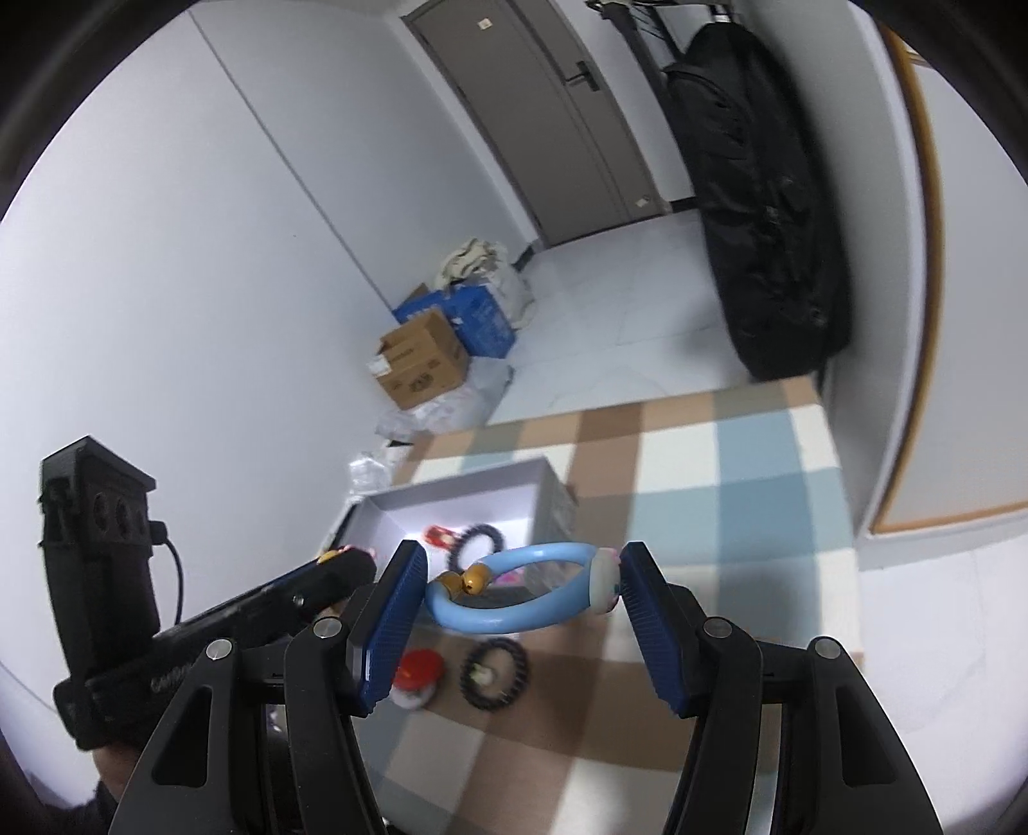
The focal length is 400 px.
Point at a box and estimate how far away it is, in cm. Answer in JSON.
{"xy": [423, 360], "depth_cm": 116.8}
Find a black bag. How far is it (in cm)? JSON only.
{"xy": [776, 253], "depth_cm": 31.0}
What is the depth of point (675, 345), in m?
1.08
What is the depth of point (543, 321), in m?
1.59
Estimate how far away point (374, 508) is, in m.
0.34
